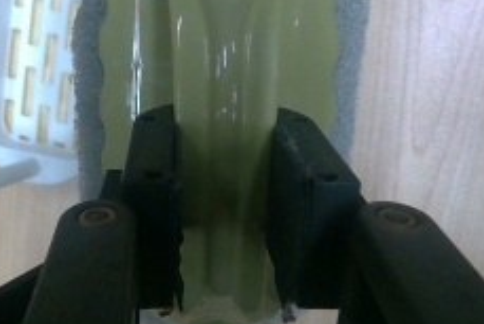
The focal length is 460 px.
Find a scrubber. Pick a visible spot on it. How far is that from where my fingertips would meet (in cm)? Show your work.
Where the fingertips would meet: at (216, 162), depth ≈ 11.4 cm
Scrubber: at (222, 18), depth ≈ 9.2 cm
Ahead = object depth − fingertip depth = 9.2 − 11.4 = -2.2 cm
Right of the fingertips ≈ 0.0 cm
Down from the fingertips ≈ -3.0 cm
Total distance = √(ahead² + right² + down²) = √((-2.2)² + 0.0² + (-3.0)²) = 3.7 cm
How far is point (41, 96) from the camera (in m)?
0.21
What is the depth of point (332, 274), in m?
0.08
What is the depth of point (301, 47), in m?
0.11
